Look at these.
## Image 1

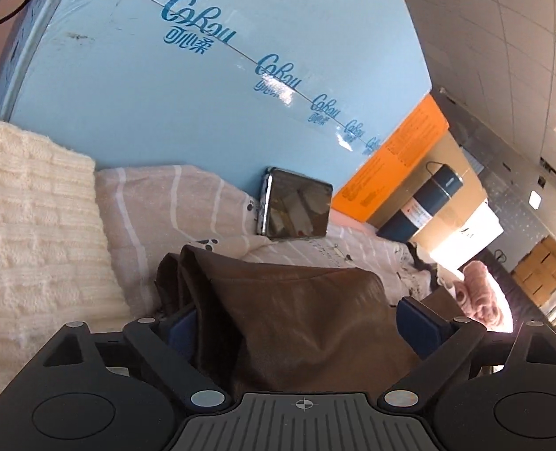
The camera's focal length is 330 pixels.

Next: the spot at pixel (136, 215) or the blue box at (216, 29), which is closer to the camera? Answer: Looks like the blue box at (216, 29).
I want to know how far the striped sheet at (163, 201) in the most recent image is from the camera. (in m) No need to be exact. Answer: Roughly 0.22 meters from the viewpoint.
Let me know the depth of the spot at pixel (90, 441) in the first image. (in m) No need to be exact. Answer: It's about 0.04 meters away.
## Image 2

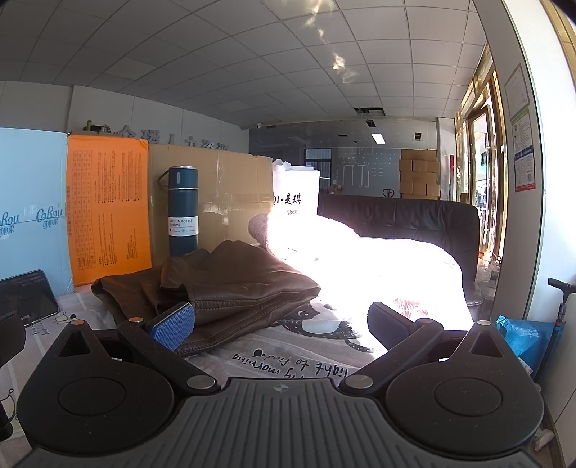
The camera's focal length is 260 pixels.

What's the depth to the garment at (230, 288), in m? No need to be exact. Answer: 0.27 meters from the camera.
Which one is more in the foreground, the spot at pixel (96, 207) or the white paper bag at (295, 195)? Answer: The spot at pixel (96, 207) is the nearer one.
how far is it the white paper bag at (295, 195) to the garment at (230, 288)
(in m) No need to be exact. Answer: I'd say 0.69 meters.
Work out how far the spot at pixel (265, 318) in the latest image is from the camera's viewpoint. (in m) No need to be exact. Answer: Approximately 0.29 meters.
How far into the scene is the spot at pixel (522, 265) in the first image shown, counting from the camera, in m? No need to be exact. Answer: I'd say 3.24 meters.
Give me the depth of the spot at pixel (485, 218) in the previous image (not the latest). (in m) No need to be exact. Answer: Somewhere near 0.94 meters.
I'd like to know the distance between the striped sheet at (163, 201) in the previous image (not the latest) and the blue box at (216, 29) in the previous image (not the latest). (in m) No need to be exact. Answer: roughly 0.12 meters
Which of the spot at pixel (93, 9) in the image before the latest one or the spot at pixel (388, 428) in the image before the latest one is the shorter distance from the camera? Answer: It looks like the spot at pixel (388, 428) in the image before the latest one is nearer.
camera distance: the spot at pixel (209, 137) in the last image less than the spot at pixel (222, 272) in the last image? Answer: no
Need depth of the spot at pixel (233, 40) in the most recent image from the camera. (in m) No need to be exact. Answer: It's 2.25 meters away.
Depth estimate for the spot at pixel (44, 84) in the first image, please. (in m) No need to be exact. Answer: I'd estimate 0.12 meters.
